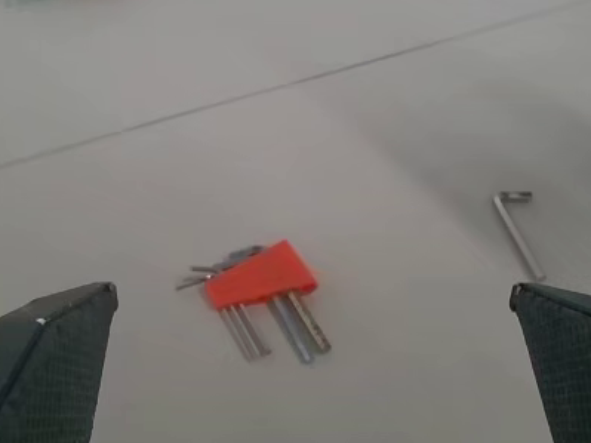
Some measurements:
[request] Distance of the spot at <480, 228> from camera < 15 cm? Answer yes or no.
[reply] No.
[request] For the holder near <261, 283> and the spot at <8, 160>, which is farther from the camera?
[reply] The spot at <8, 160>.
[request] what is distance of the spot at <80, 291> to the camera
[reply] 9.1 cm.
[request] Tell me the distance from the viewpoint to the spot at <535, 323>.
[reply] 9.5 cm.
[request] Next, the distance between the holder near <261, 283> and the spot at <288, 97>.
[reply] 17.1 cm.
[request] I want to know how far the spot at <288, 97> is from the camera.
[reply] 39.5 cm.
[request] I'd like the distance from the camera to the spot at <243, 270>.
[reply] 26.9 cm.
[request] Say the depth of the spot at <82, 132>.
[reply] 33.3 cm.
